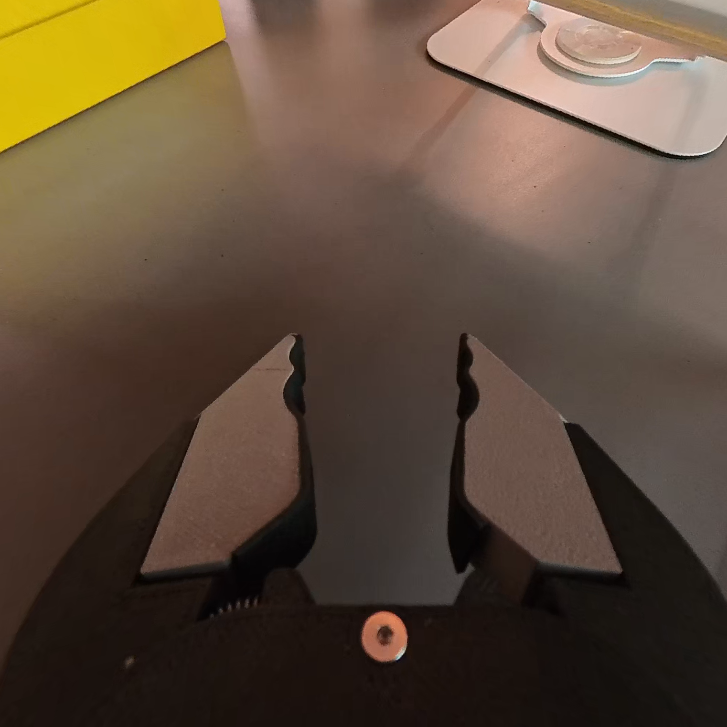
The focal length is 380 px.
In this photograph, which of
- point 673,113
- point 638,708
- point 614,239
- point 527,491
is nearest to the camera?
point 638,708

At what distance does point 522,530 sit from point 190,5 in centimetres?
40.2

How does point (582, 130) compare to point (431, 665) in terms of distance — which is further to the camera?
point (582, 130)

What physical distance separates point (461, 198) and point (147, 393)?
0.204 meters

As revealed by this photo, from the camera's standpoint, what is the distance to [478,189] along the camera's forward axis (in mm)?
238

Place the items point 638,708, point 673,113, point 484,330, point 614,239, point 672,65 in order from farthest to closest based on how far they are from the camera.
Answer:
point 672,65 → point 673,113 → point 614,239 → point 484,330 → point 638,708

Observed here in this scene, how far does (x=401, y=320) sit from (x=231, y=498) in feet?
0.458

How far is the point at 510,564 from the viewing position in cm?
6.3

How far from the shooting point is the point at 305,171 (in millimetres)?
253

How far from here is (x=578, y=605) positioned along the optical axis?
2.15 inches

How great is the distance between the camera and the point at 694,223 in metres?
0.216

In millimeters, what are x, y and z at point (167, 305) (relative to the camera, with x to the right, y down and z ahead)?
(-102, -30, 208)

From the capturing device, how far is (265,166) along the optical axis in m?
0.256

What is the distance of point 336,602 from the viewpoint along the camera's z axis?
141 millimetres

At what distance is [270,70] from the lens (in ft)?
1.013

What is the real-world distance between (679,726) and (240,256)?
23.2 cm

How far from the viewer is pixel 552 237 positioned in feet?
0.713

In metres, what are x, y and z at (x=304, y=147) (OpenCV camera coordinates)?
(-0.039, -0.144, 0.264)

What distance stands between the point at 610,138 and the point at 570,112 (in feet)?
0.110

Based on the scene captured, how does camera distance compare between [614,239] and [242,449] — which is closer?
[242,449]

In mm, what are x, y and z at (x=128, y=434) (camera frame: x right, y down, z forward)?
(-104, 32, 176)

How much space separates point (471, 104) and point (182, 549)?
0.323 meters

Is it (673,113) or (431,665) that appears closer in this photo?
(431,665)
